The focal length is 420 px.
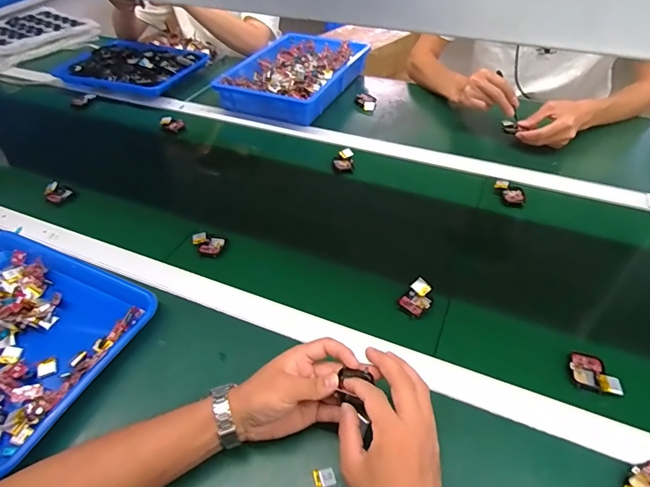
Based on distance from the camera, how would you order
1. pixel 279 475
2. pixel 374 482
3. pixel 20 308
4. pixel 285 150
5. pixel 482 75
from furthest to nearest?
pixel 285 150
pixel 482 75
pixel 20 308
pixel 279 475
pixel 374 482

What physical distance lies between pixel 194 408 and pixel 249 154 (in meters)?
1.075

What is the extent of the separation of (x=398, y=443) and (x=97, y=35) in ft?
4.645

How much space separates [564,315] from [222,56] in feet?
3.652

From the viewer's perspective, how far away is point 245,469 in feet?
1.367

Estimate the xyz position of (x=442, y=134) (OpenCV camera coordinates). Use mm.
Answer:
(248, -230, 893)

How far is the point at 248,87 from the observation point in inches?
36.43

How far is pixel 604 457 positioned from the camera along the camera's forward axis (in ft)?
1.367

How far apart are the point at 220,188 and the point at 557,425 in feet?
4.148

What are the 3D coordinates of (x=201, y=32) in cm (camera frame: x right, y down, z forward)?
(-33.4, -57.0, 114.6)

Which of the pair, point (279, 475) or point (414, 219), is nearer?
point (279, 475)

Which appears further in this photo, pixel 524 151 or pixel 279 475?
pixel 524 151

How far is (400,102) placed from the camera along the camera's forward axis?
3.162ft

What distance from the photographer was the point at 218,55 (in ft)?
3.670

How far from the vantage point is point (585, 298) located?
1.038 meters

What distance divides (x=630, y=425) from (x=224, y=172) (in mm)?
1264

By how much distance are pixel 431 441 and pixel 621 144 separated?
83.2 centimetres

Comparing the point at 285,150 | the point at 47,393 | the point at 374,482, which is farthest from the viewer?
the point at 285,150

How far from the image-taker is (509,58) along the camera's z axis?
955 mm

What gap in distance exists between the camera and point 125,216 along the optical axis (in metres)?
0.783

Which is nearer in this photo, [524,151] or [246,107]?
[524,151]

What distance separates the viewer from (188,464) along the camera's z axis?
39.9 centimetres

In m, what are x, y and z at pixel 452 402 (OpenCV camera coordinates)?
(0.138, 0.172, 0.459)
